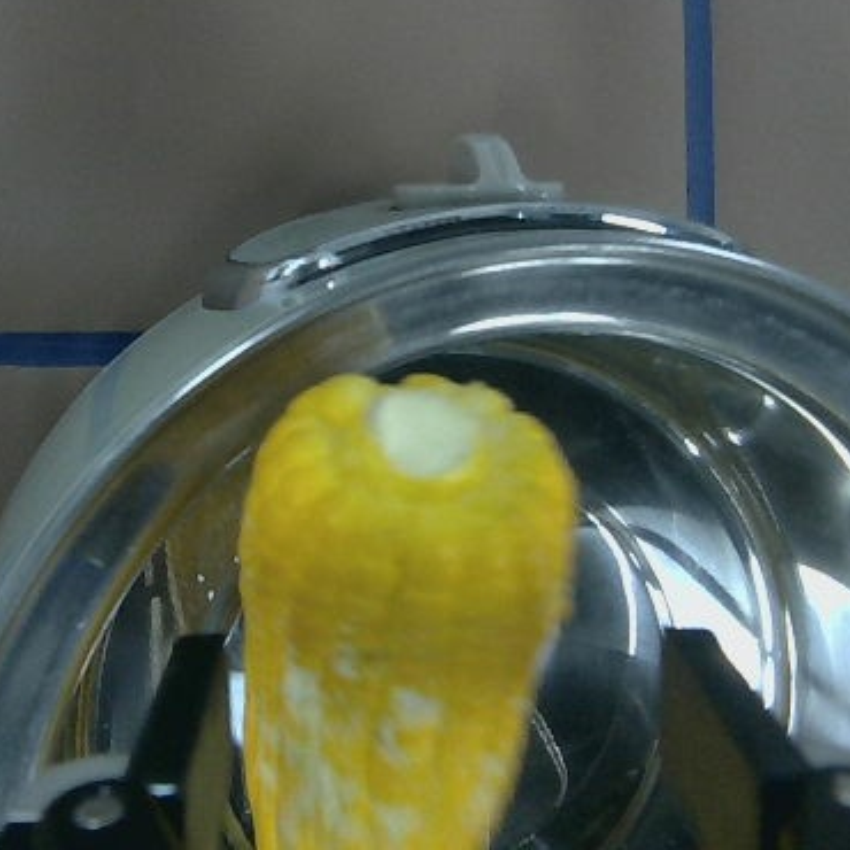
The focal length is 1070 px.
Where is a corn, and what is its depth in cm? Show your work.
Location: (405, 538)
Opposite edges: (244, 612), (566, 612)
Span in the image = 566 − 244 = 322 px
Actual span ≈ 5.5 cm
Depth = focal length × actual span ÷ span in the image = 1070 × 5.5 ÷ 322 = 18.3 cm
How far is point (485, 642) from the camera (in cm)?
17.4
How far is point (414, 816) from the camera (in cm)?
18.2
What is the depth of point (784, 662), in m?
0.281
